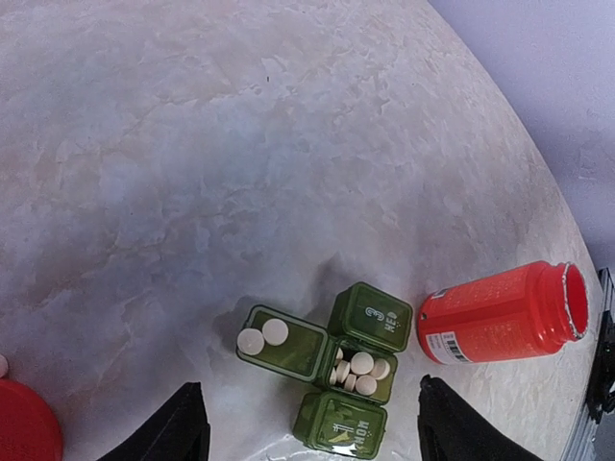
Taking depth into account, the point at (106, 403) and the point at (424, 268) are 212 mm apart.
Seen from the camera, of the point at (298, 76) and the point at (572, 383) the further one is the point at (572, 383).
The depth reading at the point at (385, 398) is 158 mm.
